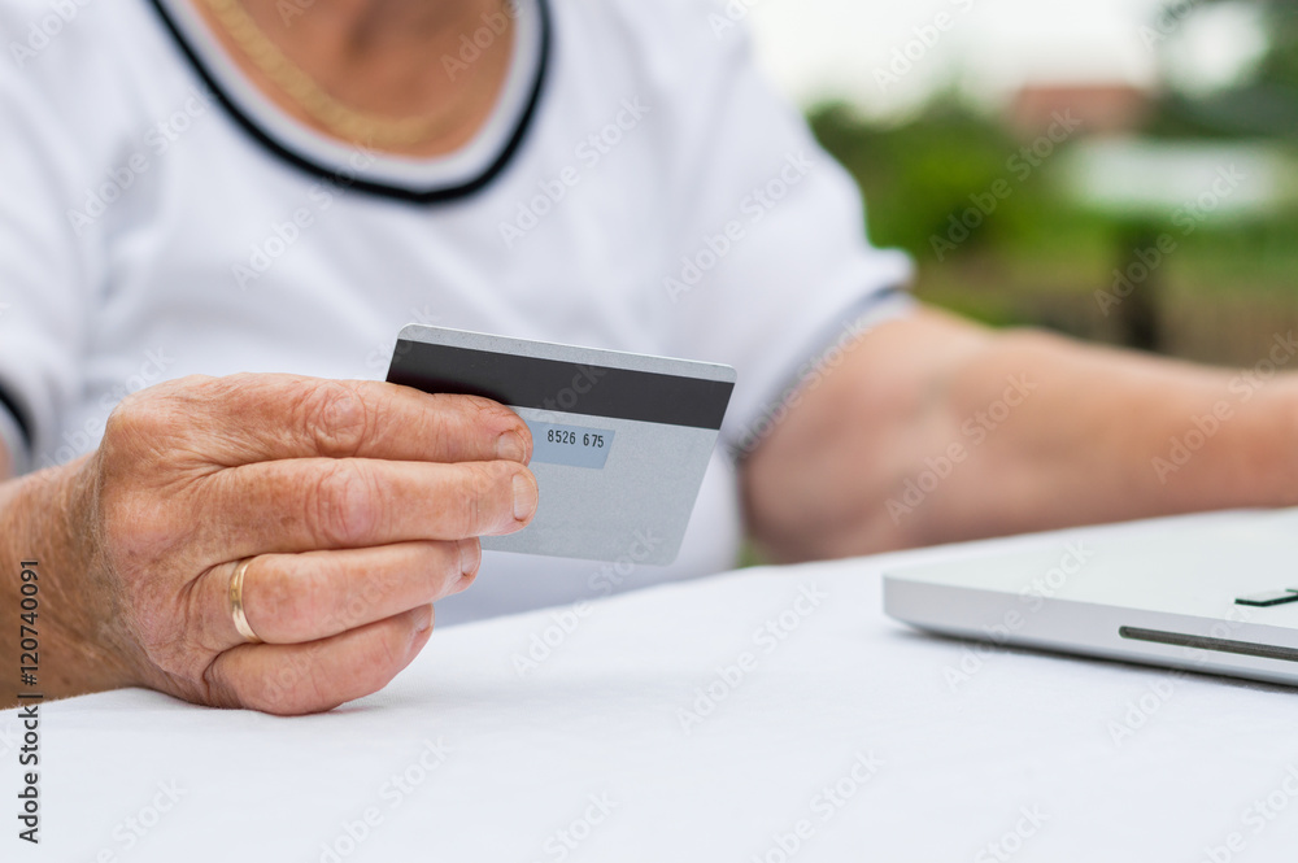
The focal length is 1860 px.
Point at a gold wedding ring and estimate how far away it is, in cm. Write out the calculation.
Location: (239, 602)
Edges: (239, 561), (245, 640)
Size in pixels = √((245 - 239)² + (640 - 561)²) = 79 px
True size ≈ 2.0 cm
Distance from the camera = focal length · true size / size in pixels = 1860 · 2.0 / 79 = 47.1 cm
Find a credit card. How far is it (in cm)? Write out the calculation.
Location: (588, 435)
Edges: (401, 331), (697, 495)
Size in pixels = √((697 - 401)² + (495 - 331)²) = 338 px
True size ≈ 8.8 cm
Distance from the camera = focal length · true size / size in pixels = 1860 · 8.8 / 338 = 48.4 cm
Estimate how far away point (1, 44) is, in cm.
67.9
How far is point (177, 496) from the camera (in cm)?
45.8
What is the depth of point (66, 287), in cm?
68.8
